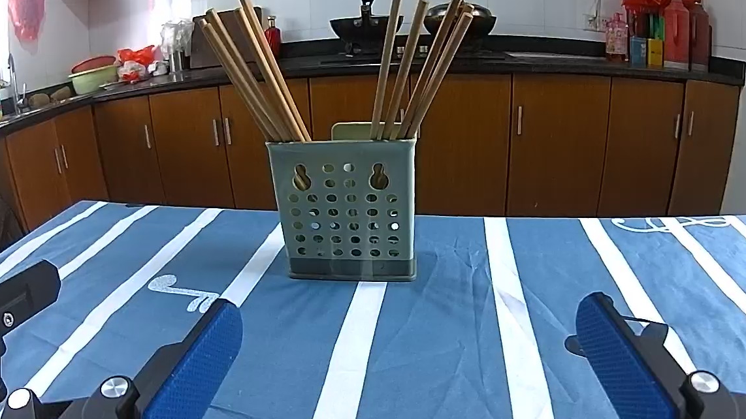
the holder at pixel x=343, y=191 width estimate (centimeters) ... 12.9
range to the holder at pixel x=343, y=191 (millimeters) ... 360
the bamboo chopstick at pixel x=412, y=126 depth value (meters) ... 0.334
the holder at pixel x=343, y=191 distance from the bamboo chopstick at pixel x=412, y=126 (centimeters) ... 8.6
